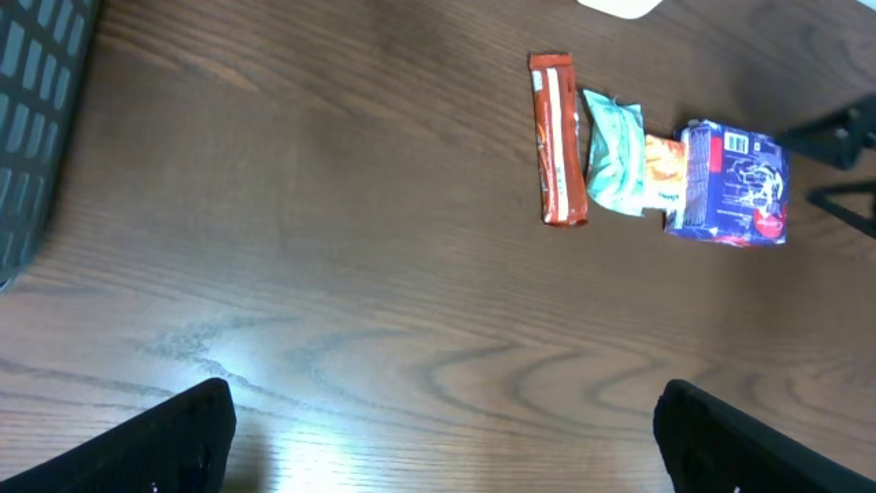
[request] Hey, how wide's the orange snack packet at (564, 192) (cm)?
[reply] Looks like 4.2 cm.
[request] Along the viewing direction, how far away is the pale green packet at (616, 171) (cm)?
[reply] The camera is 45.2 cm from the pale green packet at (616, 171).
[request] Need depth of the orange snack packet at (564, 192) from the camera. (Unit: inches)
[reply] Depth: 17.6 in.
